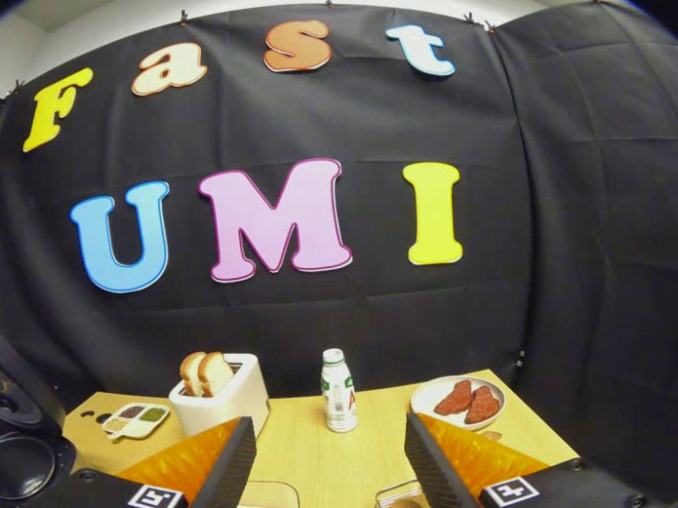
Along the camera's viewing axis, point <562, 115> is 74.0 cm out.
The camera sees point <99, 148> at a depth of 65.9 cm.
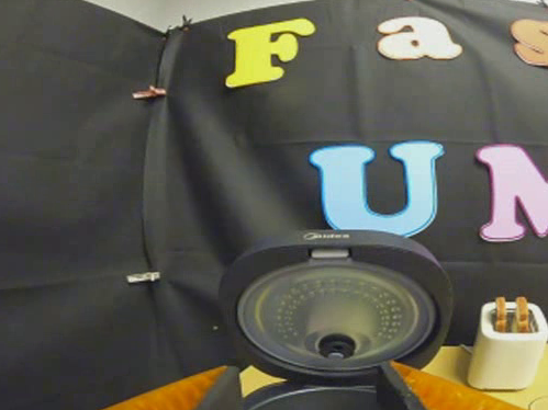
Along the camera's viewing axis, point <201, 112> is 100.6 cm out.
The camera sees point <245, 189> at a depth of 94.9 cm.
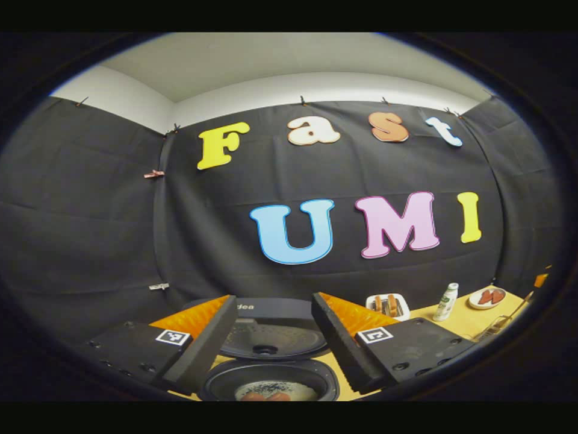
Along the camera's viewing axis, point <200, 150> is 82.0 cm out.
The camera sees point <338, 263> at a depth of 66.9 cm.
